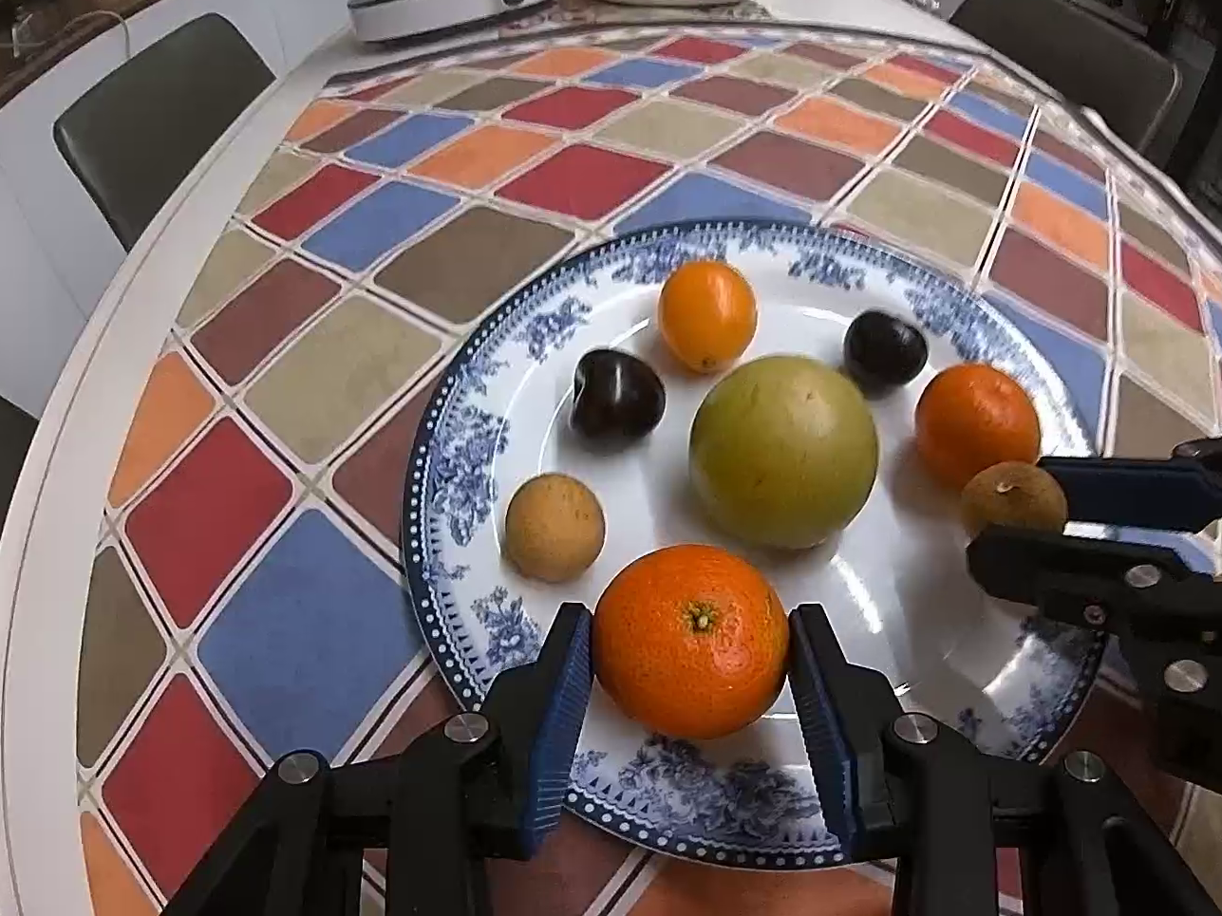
- Before I do anything, I need to know how wide the tan longan at (x=554, y=527) is. Reply in plain English.
- The true width of the tan longan at (x=554, y=527) is 2.5cm.
- What does the orange measure across? Reply in plain English.
- In reality, the orange is 3.6cm wide.
- Could you tell me whether the green-yellow fruit would fit into a gap 2cm wide? (Y/N)
- N.
- Depth comparison between the checkered tablecloth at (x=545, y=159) and the brown longan at (x=1014, y=495): which is farther? Reply in plain English.
- Of the two, the checkered tablecloth and the brown longan at (x=1014, y=495), the farther is the checkered tablecloth.
- Can you estimate how far the tan longan at (x=554, y=527) is from the checkered tablecloth? Reply in plain English.
- Measured point to point, the checkered tablecloth and the tan longan at (x=554, y=527) are 22.9cm apart.
